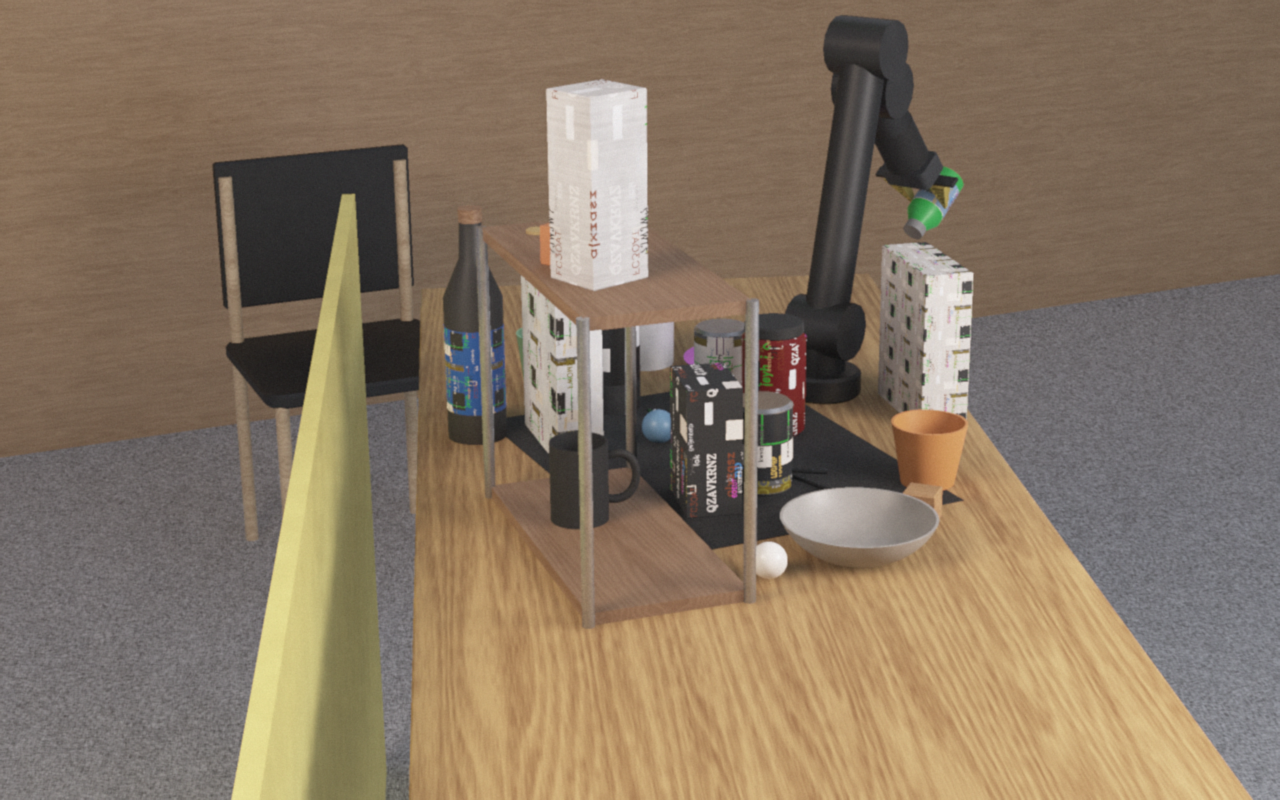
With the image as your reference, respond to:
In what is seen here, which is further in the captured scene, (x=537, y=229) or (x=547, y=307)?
(x=547, y=307)

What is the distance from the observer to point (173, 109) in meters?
5.03

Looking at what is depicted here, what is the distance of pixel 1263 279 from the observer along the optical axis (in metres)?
6.53

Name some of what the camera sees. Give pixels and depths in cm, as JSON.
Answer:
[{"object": "bowl", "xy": [859, 525], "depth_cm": 236.7}, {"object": "bottle", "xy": [929, 208], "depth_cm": 295.8}]

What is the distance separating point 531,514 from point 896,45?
82.9 cm

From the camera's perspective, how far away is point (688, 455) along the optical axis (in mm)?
2389

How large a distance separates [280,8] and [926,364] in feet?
9.37

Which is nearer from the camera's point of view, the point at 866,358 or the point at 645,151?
the point at 645,151

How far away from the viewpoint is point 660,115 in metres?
5.56

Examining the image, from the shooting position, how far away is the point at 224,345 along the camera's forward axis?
526.4 cm

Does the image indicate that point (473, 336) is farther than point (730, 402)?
Yes

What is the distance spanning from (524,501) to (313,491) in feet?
1.12

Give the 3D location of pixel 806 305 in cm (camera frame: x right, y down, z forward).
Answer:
(22.3, -12.7, 278.7)

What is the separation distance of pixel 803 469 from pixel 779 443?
0.10 meters

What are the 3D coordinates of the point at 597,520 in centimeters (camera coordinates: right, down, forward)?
(-4.8, 13.6, 235.4)

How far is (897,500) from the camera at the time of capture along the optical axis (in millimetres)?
2366

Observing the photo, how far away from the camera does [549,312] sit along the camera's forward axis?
2539mm

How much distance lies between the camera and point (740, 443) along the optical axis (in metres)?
2.40
